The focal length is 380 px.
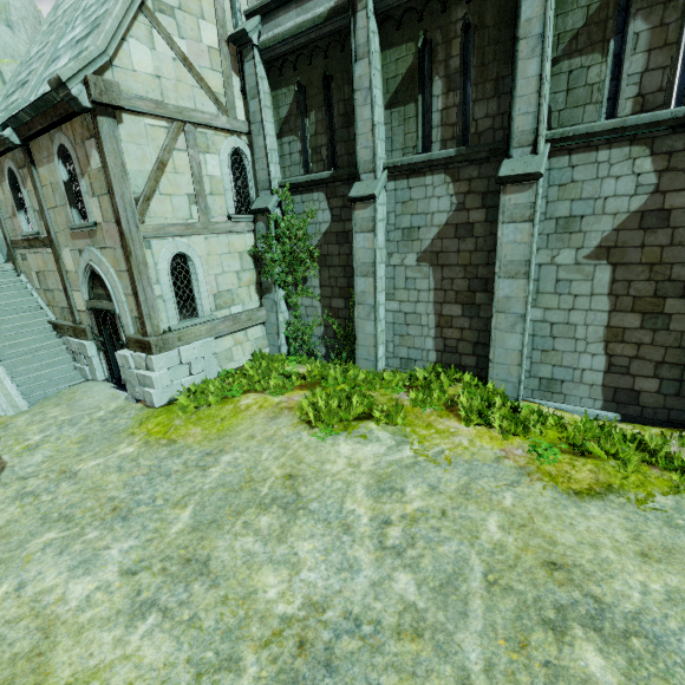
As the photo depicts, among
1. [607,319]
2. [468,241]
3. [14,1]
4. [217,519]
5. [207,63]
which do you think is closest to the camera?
[217,519]

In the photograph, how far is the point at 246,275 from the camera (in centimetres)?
1222

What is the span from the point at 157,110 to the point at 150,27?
6.02 ft

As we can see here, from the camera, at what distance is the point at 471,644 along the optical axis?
3762 millimetres

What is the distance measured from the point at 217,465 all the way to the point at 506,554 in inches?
208

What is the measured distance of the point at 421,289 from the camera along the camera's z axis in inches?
391

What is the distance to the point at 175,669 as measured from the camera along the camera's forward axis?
12.9 feet

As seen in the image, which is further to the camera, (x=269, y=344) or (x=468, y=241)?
(x=269, y=344)

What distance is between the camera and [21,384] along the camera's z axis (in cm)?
1143

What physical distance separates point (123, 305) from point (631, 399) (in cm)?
1221

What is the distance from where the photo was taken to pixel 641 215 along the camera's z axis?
23.5 feet

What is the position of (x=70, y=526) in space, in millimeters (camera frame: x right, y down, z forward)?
(-4429, 2990, 6101)

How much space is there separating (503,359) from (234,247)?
8.37 m

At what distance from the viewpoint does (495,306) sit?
8475mm

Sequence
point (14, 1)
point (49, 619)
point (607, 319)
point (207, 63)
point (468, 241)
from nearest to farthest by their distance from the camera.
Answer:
point (49, 619) → point (607, 319) → point (468, 241) → point (207, 63) → point (14, 1)

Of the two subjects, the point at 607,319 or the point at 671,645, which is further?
the point at 607,319

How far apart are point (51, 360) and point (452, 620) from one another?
13588 mm

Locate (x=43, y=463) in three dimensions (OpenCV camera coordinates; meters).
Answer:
(-6.34, 2.57, 7.97)

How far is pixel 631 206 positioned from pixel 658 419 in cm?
424

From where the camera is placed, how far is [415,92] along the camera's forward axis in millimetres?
8986

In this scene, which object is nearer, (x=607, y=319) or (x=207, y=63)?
(x=607, y=319)

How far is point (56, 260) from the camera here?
11.6 m

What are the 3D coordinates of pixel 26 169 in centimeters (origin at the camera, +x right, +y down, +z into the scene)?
(-931, -509, 1122)
